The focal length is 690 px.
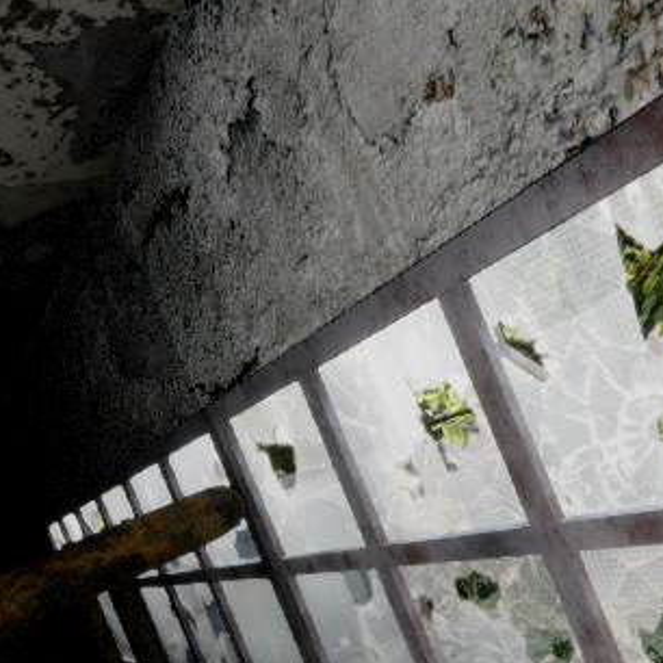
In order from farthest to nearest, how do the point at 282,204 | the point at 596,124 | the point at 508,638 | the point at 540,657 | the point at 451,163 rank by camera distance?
1. the point at 508,638
2. the point at 540,657
3. the point at 282,204
4. the point at 451,163
5. the point at 596,124

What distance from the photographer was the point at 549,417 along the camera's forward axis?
64.8ft

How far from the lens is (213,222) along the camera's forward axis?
4.20 m

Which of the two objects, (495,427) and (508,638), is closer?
(495,427)

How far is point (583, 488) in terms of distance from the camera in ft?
64.1

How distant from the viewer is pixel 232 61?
364 cm

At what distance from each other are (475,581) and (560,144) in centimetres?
1568

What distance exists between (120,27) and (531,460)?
3000mm

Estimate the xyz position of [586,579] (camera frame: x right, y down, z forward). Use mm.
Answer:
(1040, 1011, 2641)

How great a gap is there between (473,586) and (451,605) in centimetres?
139

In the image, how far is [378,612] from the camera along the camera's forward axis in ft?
49.1

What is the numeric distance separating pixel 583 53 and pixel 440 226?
809mm

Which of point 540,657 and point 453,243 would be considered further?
point 540,657

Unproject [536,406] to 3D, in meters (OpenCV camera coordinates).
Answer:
(5.99, 2.24, 19.63)

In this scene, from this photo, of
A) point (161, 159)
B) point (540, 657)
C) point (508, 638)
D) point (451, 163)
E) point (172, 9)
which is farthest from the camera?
point (508, 638)

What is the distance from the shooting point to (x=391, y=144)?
2889mm

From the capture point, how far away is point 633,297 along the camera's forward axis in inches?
1295

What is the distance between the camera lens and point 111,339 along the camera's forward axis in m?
6.14

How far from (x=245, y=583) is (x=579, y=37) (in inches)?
609

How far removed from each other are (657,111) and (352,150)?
4.41ft

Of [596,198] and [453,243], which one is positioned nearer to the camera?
[596,198]

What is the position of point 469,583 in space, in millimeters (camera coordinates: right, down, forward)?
(3424, 6250, 16185)

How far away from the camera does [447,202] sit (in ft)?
8.90
